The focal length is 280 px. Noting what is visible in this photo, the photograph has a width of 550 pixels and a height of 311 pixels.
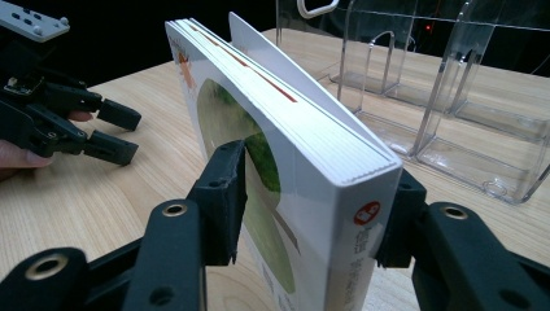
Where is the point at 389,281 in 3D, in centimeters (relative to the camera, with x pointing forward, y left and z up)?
(16.4, -6.7, -7.4)

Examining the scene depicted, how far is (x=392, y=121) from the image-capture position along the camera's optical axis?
297mm

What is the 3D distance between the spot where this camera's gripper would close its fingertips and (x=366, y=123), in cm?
20.7

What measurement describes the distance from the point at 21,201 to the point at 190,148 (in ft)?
0.475

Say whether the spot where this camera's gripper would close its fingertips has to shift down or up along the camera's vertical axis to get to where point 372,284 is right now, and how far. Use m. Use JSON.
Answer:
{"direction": "down", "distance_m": 0.069}

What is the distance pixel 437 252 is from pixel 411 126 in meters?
0.258

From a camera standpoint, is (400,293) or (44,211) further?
(44,211)

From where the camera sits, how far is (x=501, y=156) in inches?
9.70

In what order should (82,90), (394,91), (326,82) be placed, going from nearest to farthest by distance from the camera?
(82,90), (394,91), (326,82)

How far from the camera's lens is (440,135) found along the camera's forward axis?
275 millimetres

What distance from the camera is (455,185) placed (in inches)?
8.70

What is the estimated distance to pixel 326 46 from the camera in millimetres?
346

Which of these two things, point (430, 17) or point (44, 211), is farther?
point (430, 17)

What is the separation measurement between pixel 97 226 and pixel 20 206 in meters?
0.081

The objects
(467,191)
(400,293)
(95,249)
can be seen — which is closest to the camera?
(400,293)

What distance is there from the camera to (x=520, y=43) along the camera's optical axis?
135.7cm

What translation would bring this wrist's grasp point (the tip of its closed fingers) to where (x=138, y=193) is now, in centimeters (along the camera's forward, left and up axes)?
(12.4, 12.3, -2.6)

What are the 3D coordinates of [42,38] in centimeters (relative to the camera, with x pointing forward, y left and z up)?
(20.7, 17.1, 8.6)

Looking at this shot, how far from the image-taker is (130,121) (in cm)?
31.1

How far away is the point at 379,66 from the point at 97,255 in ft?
1.327

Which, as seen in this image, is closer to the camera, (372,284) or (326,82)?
(372,284)

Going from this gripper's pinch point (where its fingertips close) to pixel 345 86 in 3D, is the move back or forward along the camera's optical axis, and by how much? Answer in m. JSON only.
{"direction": "forward", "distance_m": 0.152}

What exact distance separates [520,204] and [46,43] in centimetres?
37.5

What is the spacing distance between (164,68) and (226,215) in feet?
1.529

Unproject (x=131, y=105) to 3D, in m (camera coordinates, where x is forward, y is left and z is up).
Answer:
(0.370, 0.188, 0.066)

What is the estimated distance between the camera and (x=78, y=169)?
0.875ft

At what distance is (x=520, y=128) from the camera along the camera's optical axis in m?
0.273
